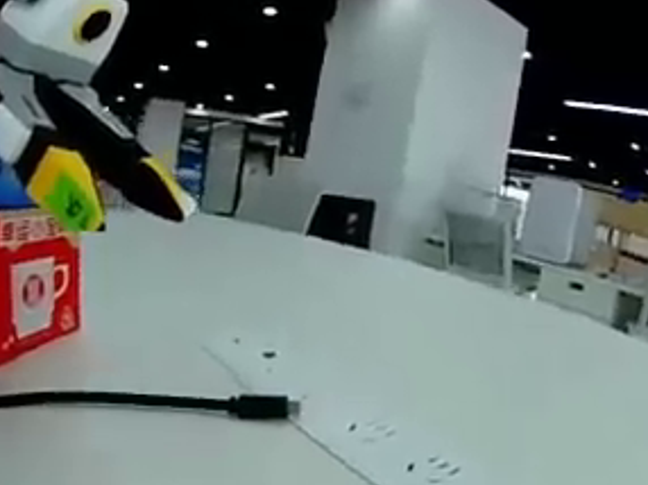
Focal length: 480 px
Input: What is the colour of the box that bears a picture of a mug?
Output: The box is red.
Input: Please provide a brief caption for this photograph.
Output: Robotic gripper above a white office tabletop
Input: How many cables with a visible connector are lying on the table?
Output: There is one such cable on the table.
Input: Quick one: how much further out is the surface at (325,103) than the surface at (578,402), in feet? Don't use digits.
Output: ten feet
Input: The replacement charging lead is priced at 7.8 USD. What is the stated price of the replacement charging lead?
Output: 7.8 USD
